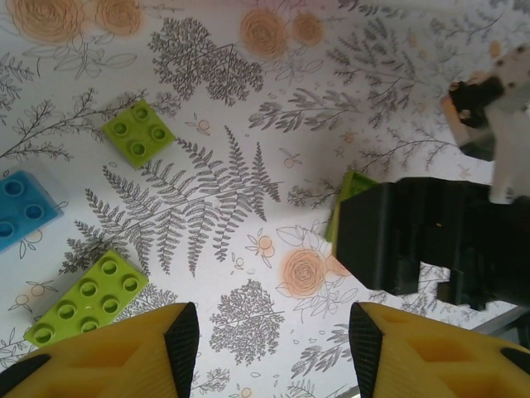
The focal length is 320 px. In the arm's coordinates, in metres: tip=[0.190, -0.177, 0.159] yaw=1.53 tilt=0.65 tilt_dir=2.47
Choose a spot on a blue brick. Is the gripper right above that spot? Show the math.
Blue brick: at (21, 207)
Spot straight below the gripper: (187, 259)
Offset right in the image: about -0.094 m
Offset up in the image: about 0.036 m
Image right, in the arm's axes = (cos(yaw), sin(yaw)) = (cos(1.53), sin(1.53)) = (0.041, 0.999)
Image up, in the arm's axes = (-sin(yaw), cos(yaw)) = (-0.999, 0.041)
Move = offset right * image right + offset up * image up = -0.094 * (0.041, 0.999) + 0.036 * (-0.999, 0.041) = (-0.040, -0.092) m
New position = tip + move = (0.190, -0.177) + (-0.040, -0.092) = (0.150, -0.269) m
Length of the move = sqrt((-0.040)^2 + (-0.092)^2) = 0.100 m
Lined up (within 0.02 m)? 0.100 >= 0.02, so no
